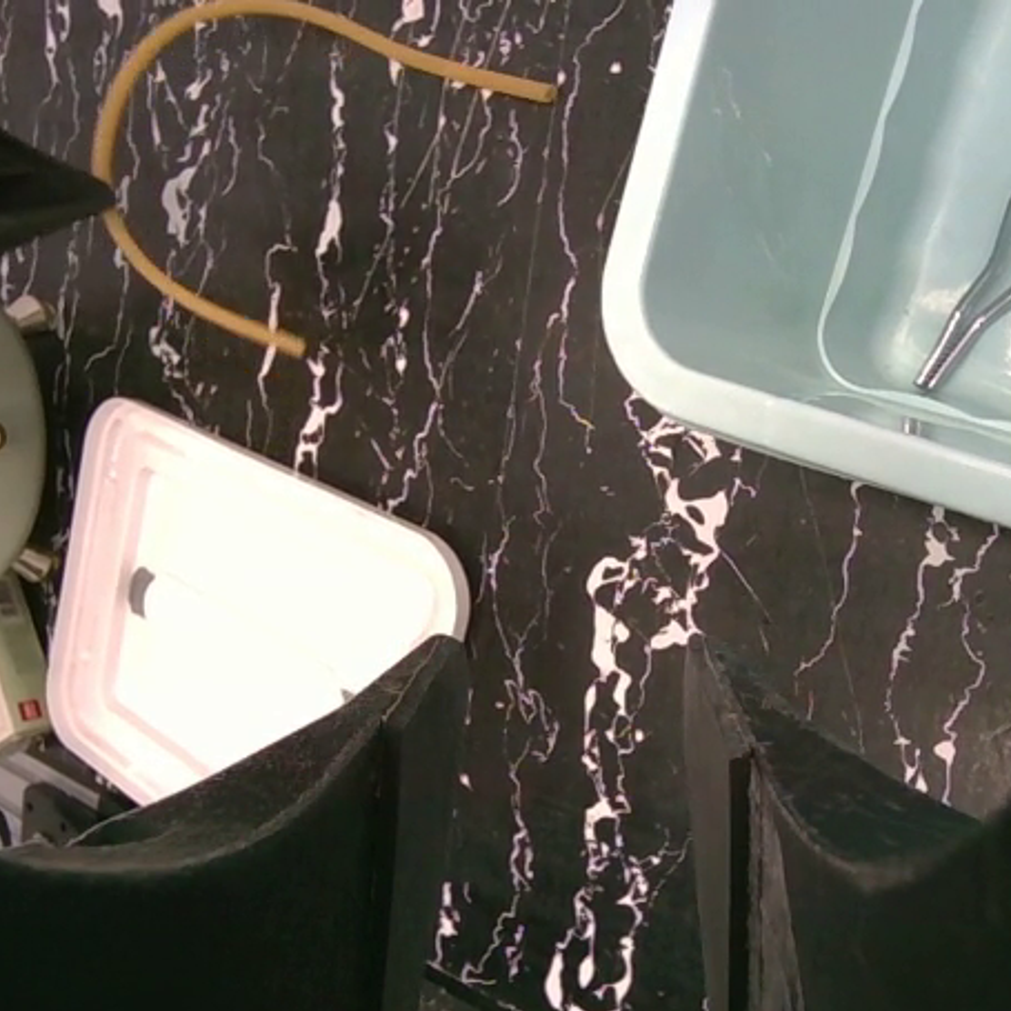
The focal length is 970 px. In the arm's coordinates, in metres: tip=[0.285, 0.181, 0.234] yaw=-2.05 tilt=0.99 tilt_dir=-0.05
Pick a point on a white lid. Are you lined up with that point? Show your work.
White lid: pixel (254, 589)
Spot straight below the gripper: (929, 588)
Offset right in the image ≈ -0.350 m
Offset up in the image ≈ -0.007 m
Image right, in the arm's axes = (cos(yaw), sin(yaw)) = (cos(-2.05), sin(-2.05)) = (-0.461, -0.887)
Image up, in the arm's axes = (-sin(yaw), cos(yaw)) = (0.887, -0.461)
Move = offset right × image right + offset up × image up = -0.350 × (-0.461, -0.887) + (-0.007) × (0.887, -0.461) = (0.155, 0.314) m
Goal = tip + move = (0.285, 0.181) + (0.155, 0.314) = (0.440, 0.495) m
Length of the move = √(0.155² + 0.314²) = 0.350 m
Lined up (within 0.02 m)? 0.350 ≥ 0.02, so no
